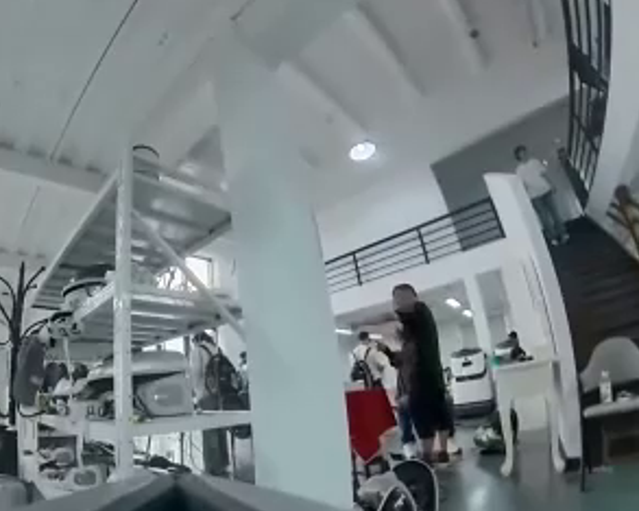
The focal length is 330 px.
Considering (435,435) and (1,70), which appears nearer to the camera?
(1,70)

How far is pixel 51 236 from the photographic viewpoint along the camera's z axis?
254.3 centimetres

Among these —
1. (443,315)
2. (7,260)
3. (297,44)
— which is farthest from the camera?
(443,315)

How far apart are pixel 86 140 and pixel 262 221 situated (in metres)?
1.573

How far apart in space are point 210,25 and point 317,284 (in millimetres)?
1355

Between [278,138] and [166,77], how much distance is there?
90.8 centimetres

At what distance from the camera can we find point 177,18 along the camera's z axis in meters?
1.337

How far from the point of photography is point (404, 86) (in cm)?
585.0

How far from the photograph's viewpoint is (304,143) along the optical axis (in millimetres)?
5946

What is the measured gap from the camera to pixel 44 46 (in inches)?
44.27

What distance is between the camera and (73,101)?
4.807 feet

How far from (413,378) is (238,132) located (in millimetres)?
2256

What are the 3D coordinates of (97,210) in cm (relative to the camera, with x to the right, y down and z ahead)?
(-76.3, -18.6, 98.5)

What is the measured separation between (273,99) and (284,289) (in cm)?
84.1

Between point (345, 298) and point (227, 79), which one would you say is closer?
point (227, 79)

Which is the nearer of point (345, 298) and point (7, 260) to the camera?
point (7, 260)

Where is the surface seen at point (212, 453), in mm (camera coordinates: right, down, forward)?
(-869, 1823, 2595)

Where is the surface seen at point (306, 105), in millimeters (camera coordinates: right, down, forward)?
(-101, -2326, 5195)

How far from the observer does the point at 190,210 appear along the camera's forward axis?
1.220m

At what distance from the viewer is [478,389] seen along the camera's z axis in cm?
442.6

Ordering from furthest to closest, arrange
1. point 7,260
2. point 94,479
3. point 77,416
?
point 7,260, point 94,479, point 77,416

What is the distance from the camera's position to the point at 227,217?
4.429 ft

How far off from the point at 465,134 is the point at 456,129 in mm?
174
